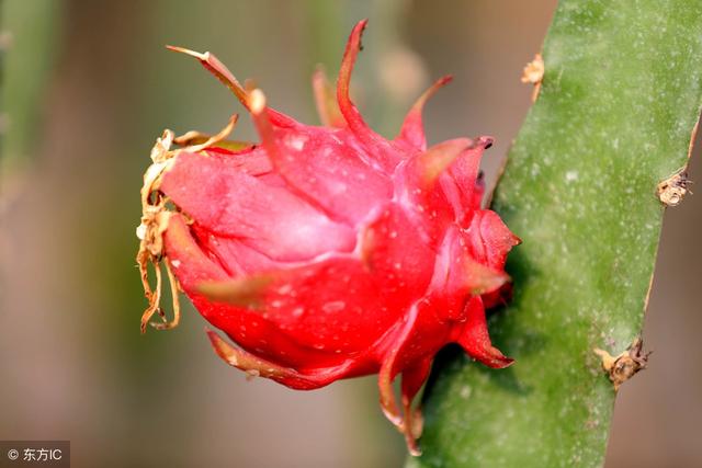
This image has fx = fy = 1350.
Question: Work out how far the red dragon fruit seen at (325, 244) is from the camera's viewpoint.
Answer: Close to 404 mm.

